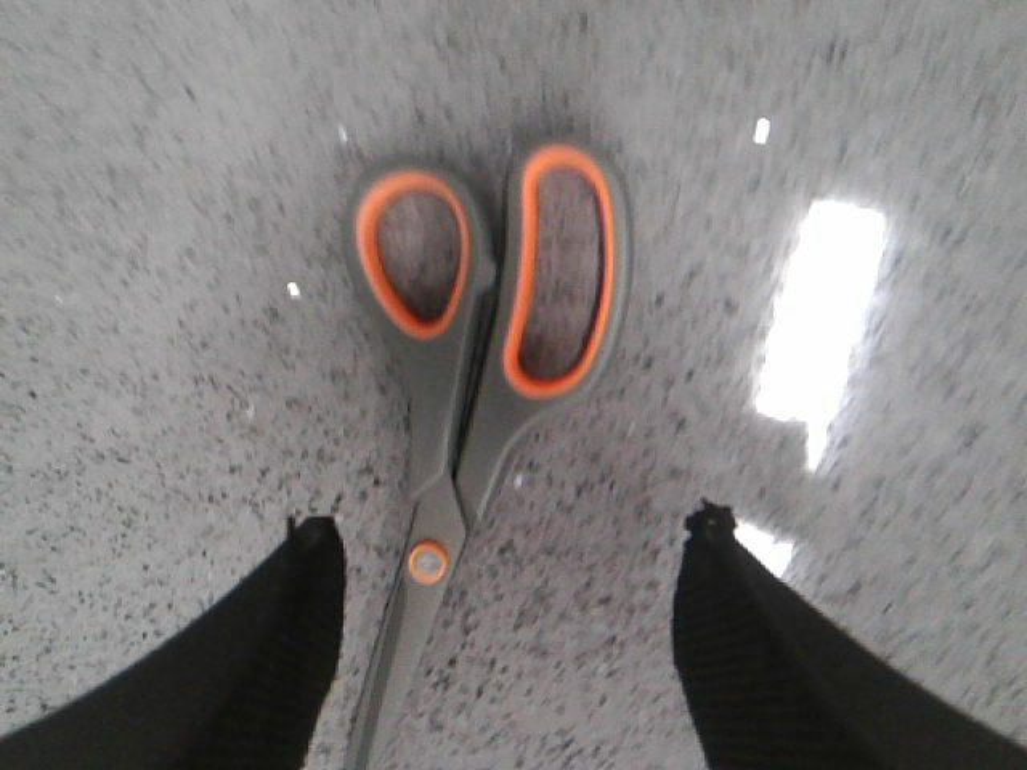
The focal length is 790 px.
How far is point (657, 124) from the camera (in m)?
0.208
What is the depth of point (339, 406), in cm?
22.8
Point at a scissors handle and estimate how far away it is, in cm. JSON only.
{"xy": [515, 397], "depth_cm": 20.8}
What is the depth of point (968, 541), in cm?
20.1
